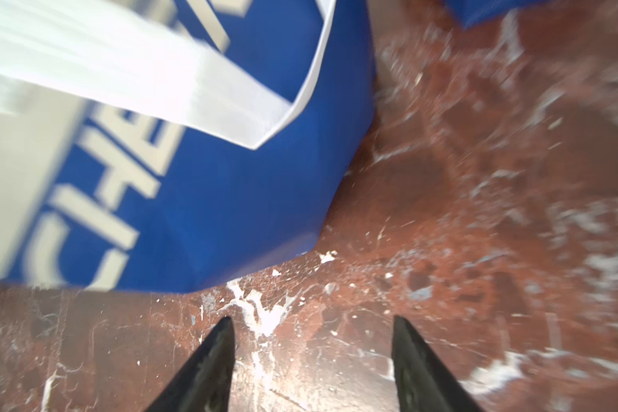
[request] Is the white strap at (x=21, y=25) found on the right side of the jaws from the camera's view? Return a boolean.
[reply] false
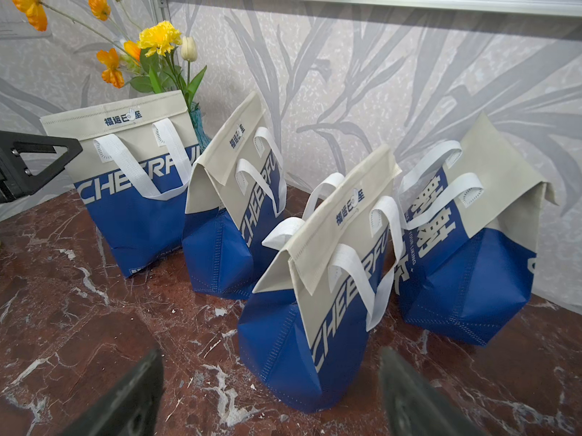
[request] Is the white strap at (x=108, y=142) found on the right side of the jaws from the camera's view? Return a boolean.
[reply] false
